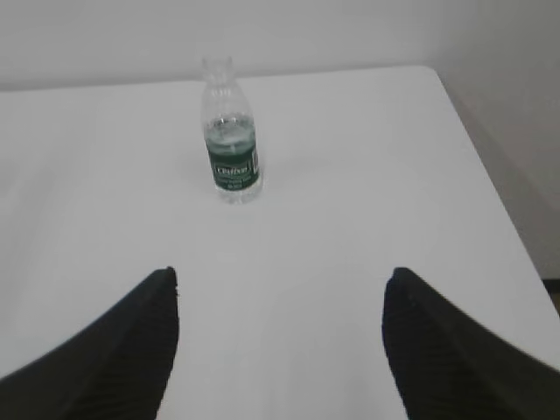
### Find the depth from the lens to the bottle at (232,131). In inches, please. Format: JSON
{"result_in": 17.8}

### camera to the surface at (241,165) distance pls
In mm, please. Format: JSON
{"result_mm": 471}

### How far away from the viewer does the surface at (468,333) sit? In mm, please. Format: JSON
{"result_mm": 83}

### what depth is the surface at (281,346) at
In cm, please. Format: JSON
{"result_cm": 38.5}

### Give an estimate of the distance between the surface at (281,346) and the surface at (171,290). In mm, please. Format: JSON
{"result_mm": 297}

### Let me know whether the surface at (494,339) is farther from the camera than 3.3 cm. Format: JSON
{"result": true}

